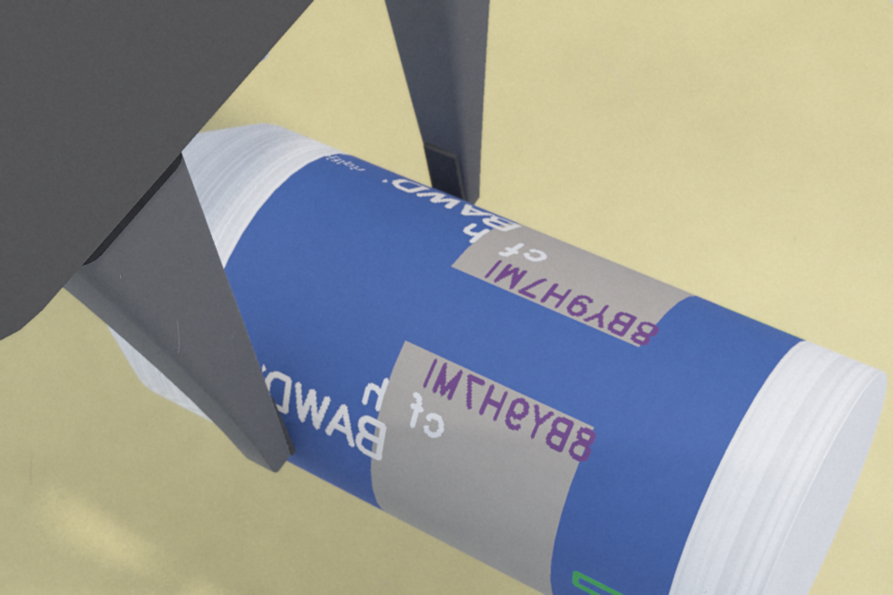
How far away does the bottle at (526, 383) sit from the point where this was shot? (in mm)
261 mm
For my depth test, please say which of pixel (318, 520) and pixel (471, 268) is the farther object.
pixel (318, 520)
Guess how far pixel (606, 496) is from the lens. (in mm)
253 mm
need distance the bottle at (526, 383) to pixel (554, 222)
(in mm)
174 mm
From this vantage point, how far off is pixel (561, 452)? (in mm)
257 mm
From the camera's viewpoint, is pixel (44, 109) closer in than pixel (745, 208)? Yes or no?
yes
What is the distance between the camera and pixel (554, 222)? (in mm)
430 mm
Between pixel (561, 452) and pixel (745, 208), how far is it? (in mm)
195 mm
